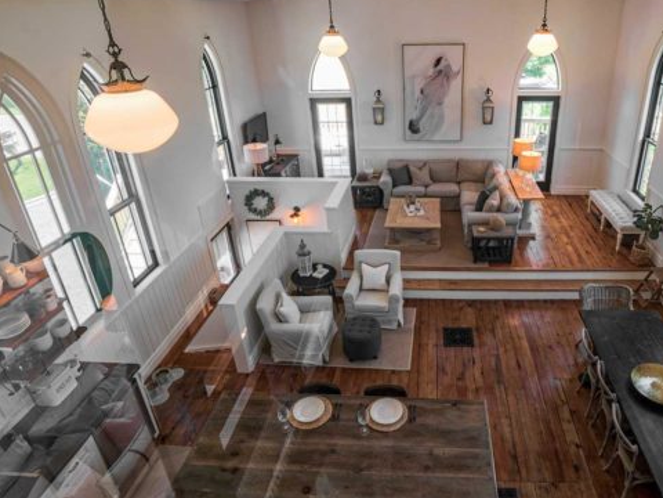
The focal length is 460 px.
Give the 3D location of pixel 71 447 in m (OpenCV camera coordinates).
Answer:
(-1.77, 1.39, 3.76)

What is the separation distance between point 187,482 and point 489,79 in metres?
7.39

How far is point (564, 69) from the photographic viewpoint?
7414 mm

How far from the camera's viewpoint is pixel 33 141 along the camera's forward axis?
4.38 meters

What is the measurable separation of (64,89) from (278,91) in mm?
4894

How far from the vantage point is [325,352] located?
5.23 m

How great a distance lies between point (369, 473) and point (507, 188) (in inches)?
198

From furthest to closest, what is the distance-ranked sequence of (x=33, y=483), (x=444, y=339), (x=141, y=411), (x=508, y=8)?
(x=508, y=8)
(x=444, y=339)
(x=141, y=411)
(x=33, y=483)

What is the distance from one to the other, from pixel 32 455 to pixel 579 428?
4.27 metres

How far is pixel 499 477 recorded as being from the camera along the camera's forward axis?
3.75 m

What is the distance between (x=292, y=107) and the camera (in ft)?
29.5

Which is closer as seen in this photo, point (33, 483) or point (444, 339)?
point (33, 483)

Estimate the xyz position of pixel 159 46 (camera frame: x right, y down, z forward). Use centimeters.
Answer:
(-193, -238, 579)

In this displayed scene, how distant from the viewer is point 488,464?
2953 mm

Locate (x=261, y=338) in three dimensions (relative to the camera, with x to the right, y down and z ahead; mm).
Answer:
(-716, 996, 5542)

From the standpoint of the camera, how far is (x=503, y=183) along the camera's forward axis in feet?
22.9

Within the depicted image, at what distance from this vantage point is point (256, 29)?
8.52 metres

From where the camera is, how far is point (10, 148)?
4.18m

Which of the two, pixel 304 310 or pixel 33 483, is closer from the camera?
pixel 33 483

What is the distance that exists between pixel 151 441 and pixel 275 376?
4.02 ft

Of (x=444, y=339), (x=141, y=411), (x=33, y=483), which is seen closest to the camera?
(x=33, y=483)

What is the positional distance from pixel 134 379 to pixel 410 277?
337 cm

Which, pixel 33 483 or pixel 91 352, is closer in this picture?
pixel 33 483
